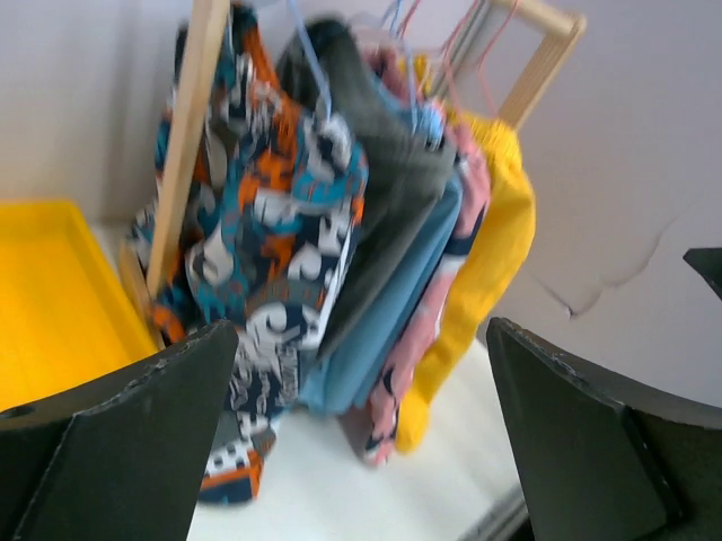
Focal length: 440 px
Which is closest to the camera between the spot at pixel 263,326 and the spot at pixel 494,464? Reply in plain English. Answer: The spot at pixel 263,326 is closest.
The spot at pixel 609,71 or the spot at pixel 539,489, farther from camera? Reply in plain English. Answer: The spot at pixel 609,71, by depth.
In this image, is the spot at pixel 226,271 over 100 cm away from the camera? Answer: No.
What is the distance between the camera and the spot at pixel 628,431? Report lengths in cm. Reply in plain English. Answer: It's roughly 6.8 cm from the lens.
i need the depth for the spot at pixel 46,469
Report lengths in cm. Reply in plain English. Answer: It's 6.0 cm away.
